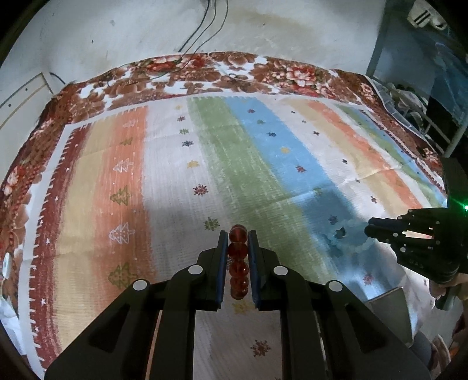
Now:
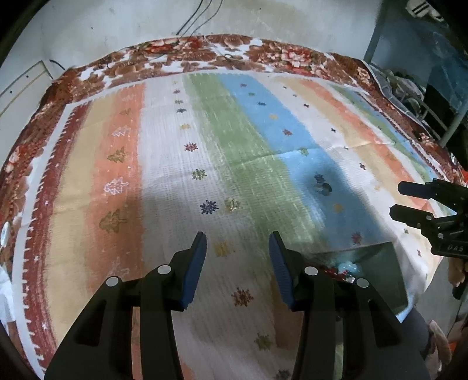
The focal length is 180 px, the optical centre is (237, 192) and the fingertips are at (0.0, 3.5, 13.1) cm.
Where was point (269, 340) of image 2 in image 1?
out of view
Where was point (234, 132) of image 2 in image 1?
[246, 171]
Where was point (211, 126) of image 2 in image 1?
[221, 164]
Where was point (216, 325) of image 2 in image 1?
[238, 377]
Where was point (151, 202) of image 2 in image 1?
[163, 255]
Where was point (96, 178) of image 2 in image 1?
[100, 221]
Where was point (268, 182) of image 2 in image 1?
[284, 231]
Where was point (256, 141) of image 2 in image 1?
[269, 182]
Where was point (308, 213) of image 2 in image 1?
[322, 261]
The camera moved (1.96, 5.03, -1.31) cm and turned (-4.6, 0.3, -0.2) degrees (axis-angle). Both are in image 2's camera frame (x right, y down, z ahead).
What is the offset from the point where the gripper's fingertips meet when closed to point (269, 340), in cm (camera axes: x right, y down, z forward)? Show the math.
Match in image 1: out of view, so can't triangulate
Depth by eye ≈ 14.0 cm
Right of the camera ≈ 3.4 cm
Down from the camera ≈ 15.6 cm
From the fingertips = (right, down, depth) - fingertips = (3.4, 15.6, 14.0) - (0.0, 3.5, 13.1) = (3.4, 12.1, 0.9) cm
Between the fingers? no
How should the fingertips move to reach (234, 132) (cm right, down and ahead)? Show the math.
Match in image 1: (246, 171)
Lens distortion: too large to triangulate
Depth by eye ≈ 32.2 cm
Right of the camera ≈ -0.5 cm
Down from the camera ≈ -11.3 cm
From the fingertips = (right, down, depth) - fingertips = (-0.5, -11.3, 32.2) - (0.0, 3.5, 13.1) = (-0.5, -14.8, 19.1) cm
Between the fingers? no
